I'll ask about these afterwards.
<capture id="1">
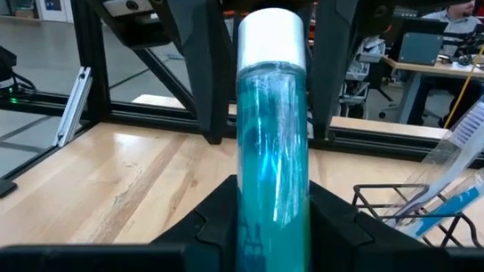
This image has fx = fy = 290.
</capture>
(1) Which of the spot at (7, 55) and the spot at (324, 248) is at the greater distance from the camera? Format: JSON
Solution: {"result": "spot at (7, 55)"}
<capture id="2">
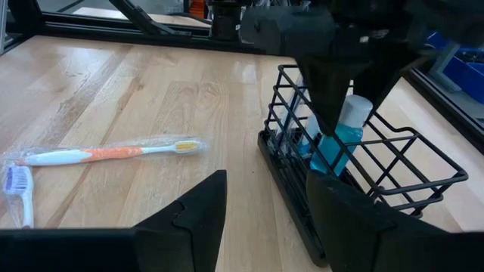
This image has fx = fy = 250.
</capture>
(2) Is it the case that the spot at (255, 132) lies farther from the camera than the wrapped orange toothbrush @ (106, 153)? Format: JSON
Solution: {"result": true}
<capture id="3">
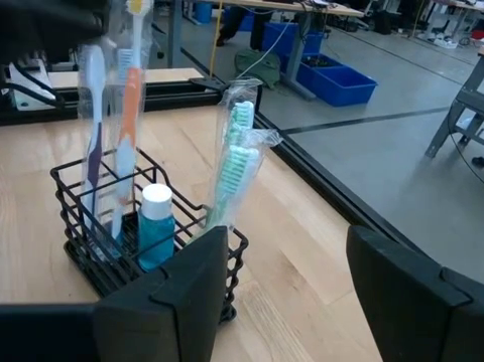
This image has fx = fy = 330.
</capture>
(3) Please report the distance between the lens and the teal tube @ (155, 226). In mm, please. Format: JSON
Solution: {"result_mm": 261}
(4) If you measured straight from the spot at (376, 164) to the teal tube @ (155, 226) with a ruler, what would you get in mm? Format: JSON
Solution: {"result_mm": 2241}
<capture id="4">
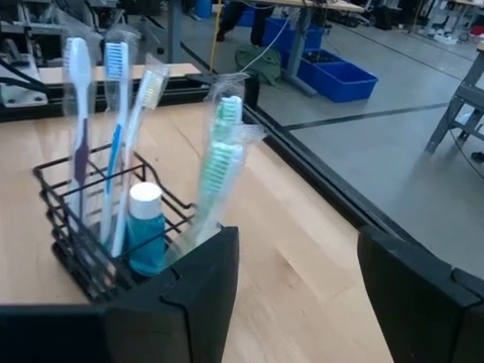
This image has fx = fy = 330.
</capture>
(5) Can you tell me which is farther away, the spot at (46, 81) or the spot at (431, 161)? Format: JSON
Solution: {"result": "spot at (431, 161)"}
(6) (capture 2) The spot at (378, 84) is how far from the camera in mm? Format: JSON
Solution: {"result_mm": 200}
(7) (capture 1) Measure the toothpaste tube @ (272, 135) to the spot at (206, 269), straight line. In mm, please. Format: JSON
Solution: {"result_mm": 41}
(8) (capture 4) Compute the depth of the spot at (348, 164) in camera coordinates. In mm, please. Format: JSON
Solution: {"result_mm": 2125}
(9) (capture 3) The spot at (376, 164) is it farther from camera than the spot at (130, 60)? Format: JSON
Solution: {"result": true}
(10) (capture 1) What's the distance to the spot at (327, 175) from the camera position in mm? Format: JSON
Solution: {"result_mm": 447}
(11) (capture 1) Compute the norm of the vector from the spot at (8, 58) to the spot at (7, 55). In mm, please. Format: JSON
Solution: {"result_mm": 7}
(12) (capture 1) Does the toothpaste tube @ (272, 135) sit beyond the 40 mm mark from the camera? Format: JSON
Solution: {"result": true}
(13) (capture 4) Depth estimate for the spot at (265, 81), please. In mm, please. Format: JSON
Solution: {"result_mm": 2955}
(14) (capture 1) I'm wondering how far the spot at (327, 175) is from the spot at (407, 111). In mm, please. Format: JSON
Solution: {"result_mm": 2181}
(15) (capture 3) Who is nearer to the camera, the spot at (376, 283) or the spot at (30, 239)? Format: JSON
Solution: {"result": "spot at (376, 283)"}
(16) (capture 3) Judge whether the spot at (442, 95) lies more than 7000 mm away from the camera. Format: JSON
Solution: {"result": false}
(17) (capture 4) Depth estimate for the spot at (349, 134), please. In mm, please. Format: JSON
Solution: {"result_mm": 2464}
